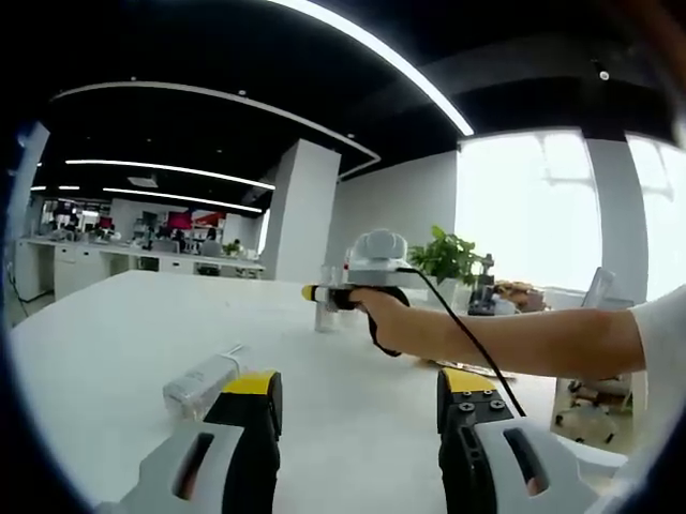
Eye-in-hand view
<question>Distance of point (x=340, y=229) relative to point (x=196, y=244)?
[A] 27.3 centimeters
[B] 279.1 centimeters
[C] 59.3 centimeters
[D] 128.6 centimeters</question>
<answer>B</answer>
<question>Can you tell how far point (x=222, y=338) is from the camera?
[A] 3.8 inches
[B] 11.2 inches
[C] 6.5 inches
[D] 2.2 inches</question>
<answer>B</answer>
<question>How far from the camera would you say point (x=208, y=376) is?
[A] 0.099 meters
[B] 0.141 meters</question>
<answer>B</answer>
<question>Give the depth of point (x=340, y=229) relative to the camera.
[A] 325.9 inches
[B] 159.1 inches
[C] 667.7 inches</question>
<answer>B</answer>
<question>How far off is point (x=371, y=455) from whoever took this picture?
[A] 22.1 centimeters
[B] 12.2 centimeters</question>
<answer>B</answer>
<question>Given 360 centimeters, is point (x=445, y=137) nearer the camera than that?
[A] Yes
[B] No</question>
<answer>A</answer>
